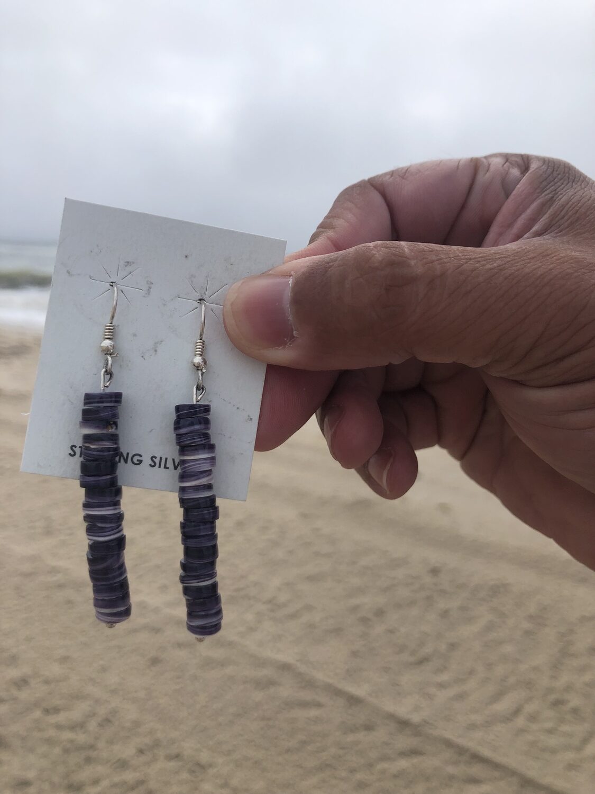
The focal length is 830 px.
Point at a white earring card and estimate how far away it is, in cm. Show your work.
Pixel: (145, 342)
Opposite edges: (143, 487), (150, 216)
Size in pixels = sqrt((150 - 143)^2 + (487 - 216)^2) = 271 px
Real size ≈ 4.8 cm
Distance = focal length * real size / size in pixels = 830 * 4.8 / 271 = 14.7 cm
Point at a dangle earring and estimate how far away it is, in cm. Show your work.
Pixel: (104, 490)
Opposite edges: (109, 626), (111, 283)
Size in pixels = sqrt((111 - 109)^2 + (626 - 283)^2) = 343 px
Real size ≈ 5.9 cm
Distance = focal length * real size / size in pixels = 830 * 5.9 / 343 = 14.3 cm
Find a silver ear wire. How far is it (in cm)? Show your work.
Pixel: (109, 341)
Opposite edges: (104, 390), (114, 281)
Size in pixels = sqrt((114 - 104)^2 + (390 - 281)^2) = 109 px
Real size ≈ 1.9 cm
Distance = focal length * real size / size in pixels = 830 * 1.9 / 109 = 14.5 cm
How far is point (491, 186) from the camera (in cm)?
19.4
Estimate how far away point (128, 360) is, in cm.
14.7
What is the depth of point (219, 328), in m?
0.149
